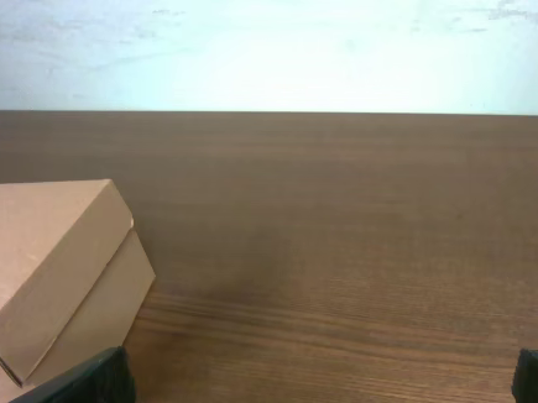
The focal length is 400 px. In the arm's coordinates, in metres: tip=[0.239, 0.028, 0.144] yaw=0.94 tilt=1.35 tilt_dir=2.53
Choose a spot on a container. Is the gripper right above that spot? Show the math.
Container: at (20, 267)
Where the gripper would land: below the picture
Offset right in the picture ≈ -0.172 m
Offset up in the picture ≈ 0.101 m
Picture right, in the arm's axes = (cos(yaw), sin(yaw)) = (cos(0.94), sin(0.94)) = (0.590, 0.808)
Picture up, in the arm's axes = (-sin(yaw), cos(yaw)) = (-0.808, 0.590)
Move = offset right · picture right + offset up · picture up = -0.172 · (0.590, 0.808) + 0.101 · (-0.808, 0.590) = (-0.183, -0.079) m
New position = tip + move = (0.239, 0.028) + (-0.183, -0.079) = (0.056, -0.051) m
Distance to move = √((-0.183)² + (-0.079)²) = 0.199 m
Lined up (within 0.02 m)? 0.199 ≥ 0.02, so no
